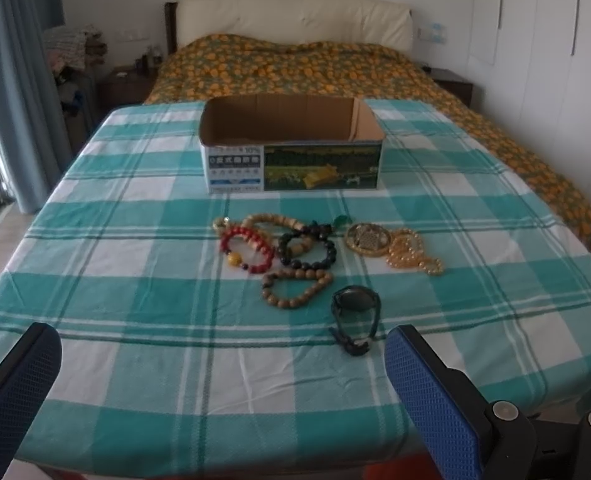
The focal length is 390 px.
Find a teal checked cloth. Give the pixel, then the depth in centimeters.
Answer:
[130, 303], 39.3 centimeters

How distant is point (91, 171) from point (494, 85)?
9.485ft

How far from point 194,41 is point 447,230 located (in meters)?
2.19

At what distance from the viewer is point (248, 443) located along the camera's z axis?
28.4 centimetres

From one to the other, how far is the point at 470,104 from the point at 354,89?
1.39 metres

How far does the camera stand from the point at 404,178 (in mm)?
658

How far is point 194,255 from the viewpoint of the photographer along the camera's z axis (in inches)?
18.39

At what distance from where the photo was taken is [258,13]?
2219 millimetres

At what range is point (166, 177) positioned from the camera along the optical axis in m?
0.62

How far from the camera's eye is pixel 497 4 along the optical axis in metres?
2.21

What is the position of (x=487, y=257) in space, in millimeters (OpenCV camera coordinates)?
(271, 27, 497)

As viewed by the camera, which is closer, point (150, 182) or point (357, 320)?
point (357, 320)

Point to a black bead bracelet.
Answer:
(306, 249)

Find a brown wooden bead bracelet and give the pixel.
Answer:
(296, 289)

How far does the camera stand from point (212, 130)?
2.311ft

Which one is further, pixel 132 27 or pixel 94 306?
pixel 132 27

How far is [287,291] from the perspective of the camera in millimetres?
429

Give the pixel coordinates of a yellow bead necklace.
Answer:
[416, 257]

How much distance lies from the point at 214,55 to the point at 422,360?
236.4 centimetres

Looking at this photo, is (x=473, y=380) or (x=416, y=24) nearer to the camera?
(x=473, y=380)

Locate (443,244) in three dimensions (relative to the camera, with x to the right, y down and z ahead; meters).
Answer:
(0.209, 0.009, 0.517)

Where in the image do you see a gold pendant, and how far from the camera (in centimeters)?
(367,237), 50.7 centimeters

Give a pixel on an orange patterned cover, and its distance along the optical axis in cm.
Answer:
(319, 64), 222.0 cm
